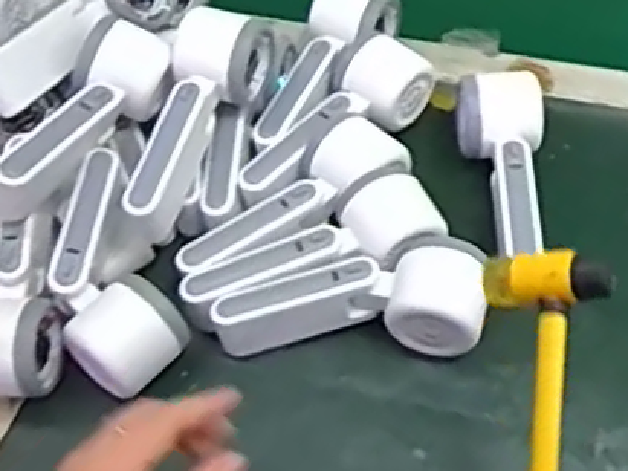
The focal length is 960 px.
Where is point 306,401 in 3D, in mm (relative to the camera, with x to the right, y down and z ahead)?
(-5, 102, 591)

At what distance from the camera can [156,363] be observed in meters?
0.591

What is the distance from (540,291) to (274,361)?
0.672 ft

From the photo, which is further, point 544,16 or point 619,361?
point 544,16

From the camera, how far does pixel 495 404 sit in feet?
1.859

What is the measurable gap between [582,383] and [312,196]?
0.206 meters

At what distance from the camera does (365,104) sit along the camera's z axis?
2.231ft

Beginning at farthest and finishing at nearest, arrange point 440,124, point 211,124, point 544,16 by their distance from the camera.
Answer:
point 544,16 > point 440,124 > point 211,124

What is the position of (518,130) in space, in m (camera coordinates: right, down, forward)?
(0.140, -0.072, 0.652)

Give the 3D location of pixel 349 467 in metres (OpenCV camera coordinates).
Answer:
(0.020, 0.135, 0.561)

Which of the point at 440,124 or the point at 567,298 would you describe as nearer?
the point at 567,298

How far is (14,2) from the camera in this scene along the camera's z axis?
0.653m

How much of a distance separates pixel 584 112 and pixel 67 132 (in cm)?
36.0

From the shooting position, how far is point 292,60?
70.6 cm

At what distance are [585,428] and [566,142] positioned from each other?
21.3 centimetres

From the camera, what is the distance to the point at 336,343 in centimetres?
60.4

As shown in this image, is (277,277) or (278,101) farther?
(278,101)

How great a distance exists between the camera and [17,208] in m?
0.601

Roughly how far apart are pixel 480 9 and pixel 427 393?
1.081m

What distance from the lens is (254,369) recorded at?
1.984ft

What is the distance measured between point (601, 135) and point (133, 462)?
0.409 m

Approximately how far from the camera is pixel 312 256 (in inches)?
23.64

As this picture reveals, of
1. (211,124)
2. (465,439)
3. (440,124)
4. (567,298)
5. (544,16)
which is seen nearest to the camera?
(567,298)
